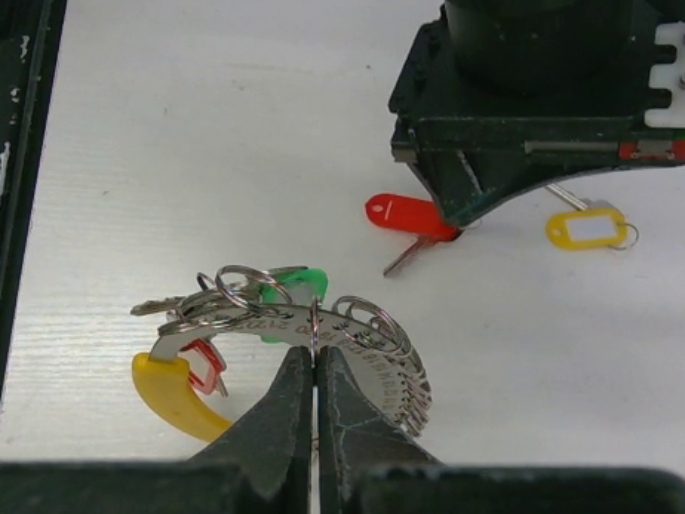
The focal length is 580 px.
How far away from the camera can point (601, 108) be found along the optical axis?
0.585ft

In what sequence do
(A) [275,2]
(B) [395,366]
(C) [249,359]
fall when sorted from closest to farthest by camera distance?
(B) [395,366], (C) [249,359], (A) [275,2]

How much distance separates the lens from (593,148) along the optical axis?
0.619 feet

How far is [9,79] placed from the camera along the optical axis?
0.984 feet

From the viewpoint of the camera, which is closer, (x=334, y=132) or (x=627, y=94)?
(x=627, y=94)

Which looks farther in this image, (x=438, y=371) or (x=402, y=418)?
(x=438, y=371)

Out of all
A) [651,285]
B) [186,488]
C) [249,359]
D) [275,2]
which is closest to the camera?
[186,488]

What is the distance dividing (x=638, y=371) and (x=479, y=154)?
156 mm

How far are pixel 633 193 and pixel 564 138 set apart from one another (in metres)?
0.20

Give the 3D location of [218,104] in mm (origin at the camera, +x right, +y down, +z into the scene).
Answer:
(-68, -84, 322)

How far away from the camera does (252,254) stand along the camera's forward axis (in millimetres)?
288

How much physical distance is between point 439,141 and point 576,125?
0.05 m

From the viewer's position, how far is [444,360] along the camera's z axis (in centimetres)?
28.5

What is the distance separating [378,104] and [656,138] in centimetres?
18.8

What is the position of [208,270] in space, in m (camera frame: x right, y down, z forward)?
(-0.065, 0.007, 0.280)

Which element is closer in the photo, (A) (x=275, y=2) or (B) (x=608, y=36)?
(B) (x=608, y=36)

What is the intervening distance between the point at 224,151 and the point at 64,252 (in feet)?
0.32

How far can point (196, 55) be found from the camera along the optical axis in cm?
33.2

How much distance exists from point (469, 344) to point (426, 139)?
0.12 meters

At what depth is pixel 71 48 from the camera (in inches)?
12.55

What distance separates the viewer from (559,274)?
31.8 centimetres

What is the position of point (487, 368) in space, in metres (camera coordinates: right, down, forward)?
(0.072, 0.055, 0.287)

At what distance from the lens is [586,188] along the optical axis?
1.137ft
